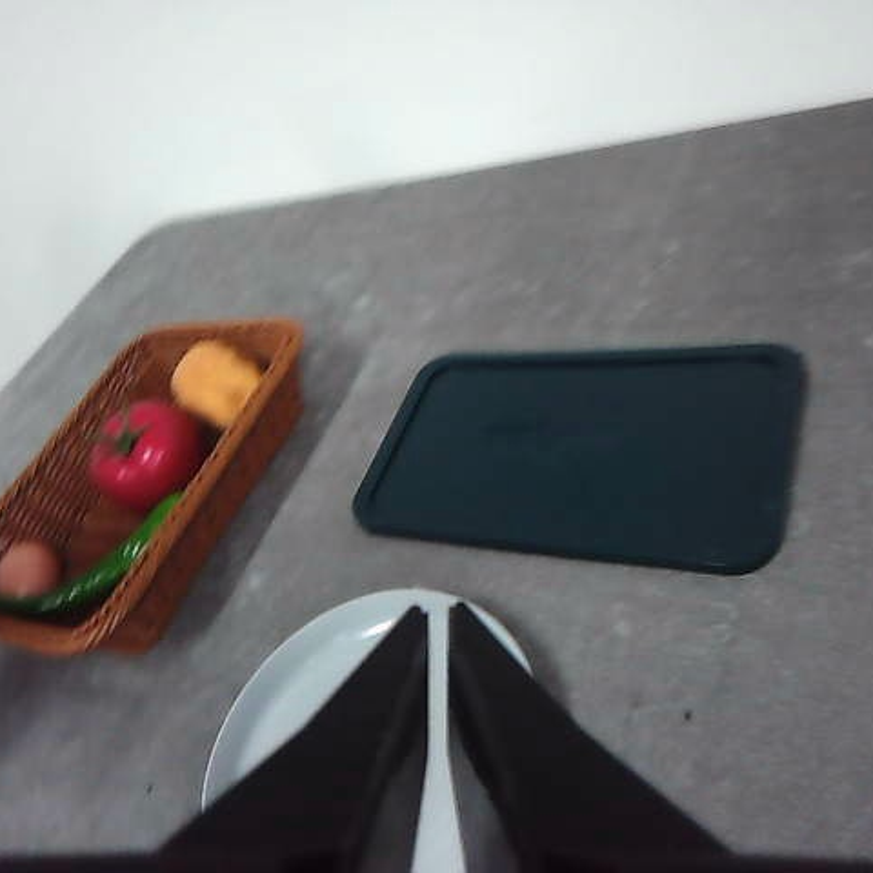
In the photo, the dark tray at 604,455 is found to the right of the gripper.
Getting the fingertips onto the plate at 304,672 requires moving 7.6cm to the left, 22.9cm down and 28.9cm forward.
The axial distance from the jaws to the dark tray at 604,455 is 35.4cm.
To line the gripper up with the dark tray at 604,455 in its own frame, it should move 10.3cm to the right and 12.0cm down.
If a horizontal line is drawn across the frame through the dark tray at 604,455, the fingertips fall below it.
